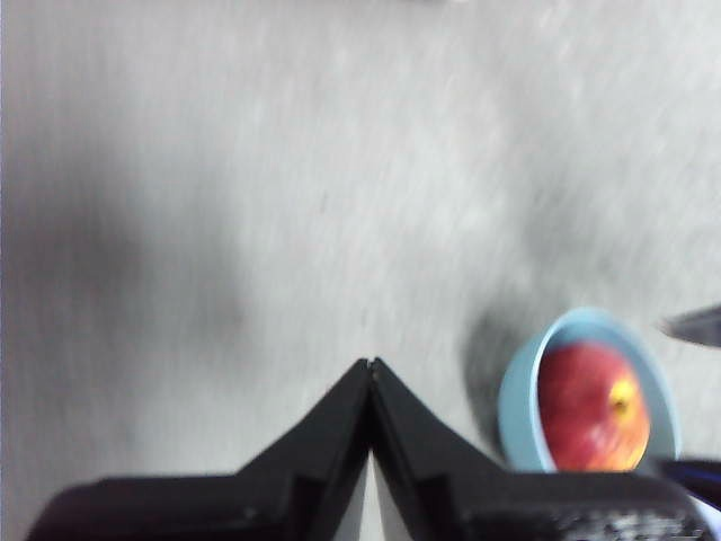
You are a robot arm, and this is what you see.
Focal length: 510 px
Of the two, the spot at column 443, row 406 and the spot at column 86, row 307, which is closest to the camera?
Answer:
the spot at column 86, row 307
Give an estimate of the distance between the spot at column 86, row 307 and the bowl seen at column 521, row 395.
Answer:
22.2 centimetres
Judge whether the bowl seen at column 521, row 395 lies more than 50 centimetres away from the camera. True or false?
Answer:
false
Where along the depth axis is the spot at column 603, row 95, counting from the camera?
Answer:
49.6 centimetres
